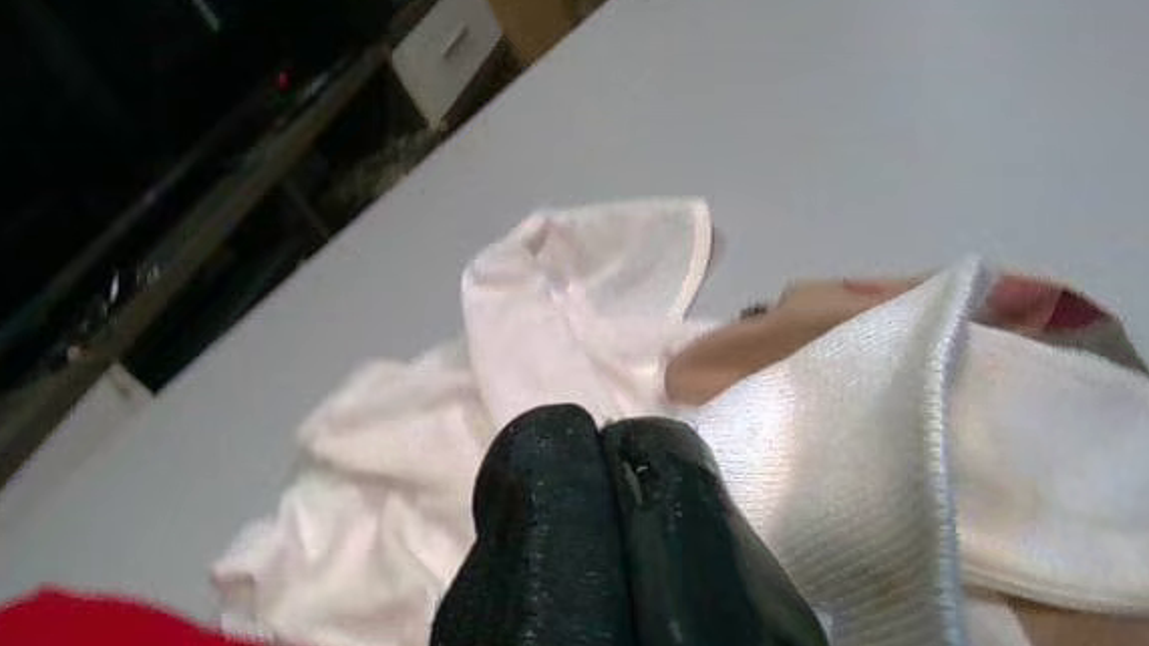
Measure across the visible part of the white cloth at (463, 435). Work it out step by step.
Real span ≈ 28.9 cm
Opposite edges: (269, 635), (693, 200)
Span in pixels = √((693 - 269)² + (635 - 200)²) = 607 px
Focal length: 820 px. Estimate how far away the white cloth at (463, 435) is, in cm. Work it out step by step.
Depth = focal length × real span / span in pixels = 820 × 28.9 / 607 = 39.0 cm
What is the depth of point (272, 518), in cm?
40.7
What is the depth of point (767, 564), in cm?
6.8
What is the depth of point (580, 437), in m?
0.085
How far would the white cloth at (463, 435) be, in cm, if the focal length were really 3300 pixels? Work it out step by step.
Depth = focal length × real span / span in pixels = 3300 × 28.9 / 607 = 157.1 cm
